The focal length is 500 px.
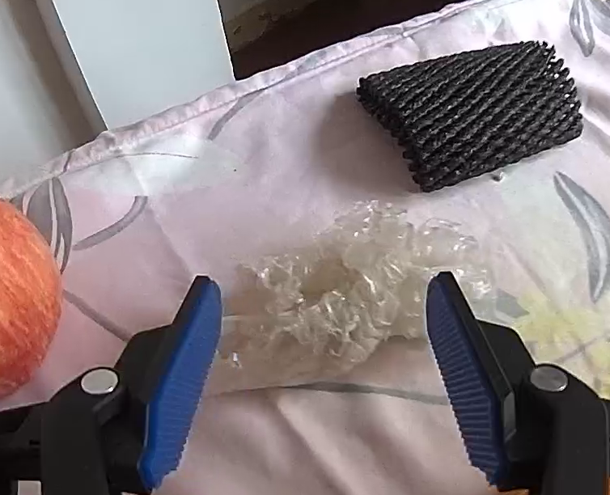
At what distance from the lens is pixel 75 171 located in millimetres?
218

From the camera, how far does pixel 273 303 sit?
0.150 meters

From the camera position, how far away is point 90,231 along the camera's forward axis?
0.216 meters

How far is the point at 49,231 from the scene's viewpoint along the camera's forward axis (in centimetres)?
21.0

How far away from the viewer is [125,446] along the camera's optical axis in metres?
0.073

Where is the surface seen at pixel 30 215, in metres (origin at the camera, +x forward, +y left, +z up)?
(0.209, 0.129, 0.010)

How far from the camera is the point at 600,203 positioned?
0.198 metres

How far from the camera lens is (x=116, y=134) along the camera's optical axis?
23.0 cm

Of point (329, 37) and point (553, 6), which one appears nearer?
point (553, 6)

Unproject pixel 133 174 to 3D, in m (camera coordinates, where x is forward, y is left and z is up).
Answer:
(0.224, 0.081, 0.032)

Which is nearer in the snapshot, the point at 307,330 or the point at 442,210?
the point at 307,330

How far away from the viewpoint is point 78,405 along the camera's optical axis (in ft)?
0.246

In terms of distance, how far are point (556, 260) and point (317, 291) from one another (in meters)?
0.105

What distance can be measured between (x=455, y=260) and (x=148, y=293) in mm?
120

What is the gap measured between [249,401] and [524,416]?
0.110 metres

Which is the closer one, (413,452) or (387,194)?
(413,452)

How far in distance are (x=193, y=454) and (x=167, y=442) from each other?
87 millimetres

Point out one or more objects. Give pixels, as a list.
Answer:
- crinkly clear plastic wad [356,308]
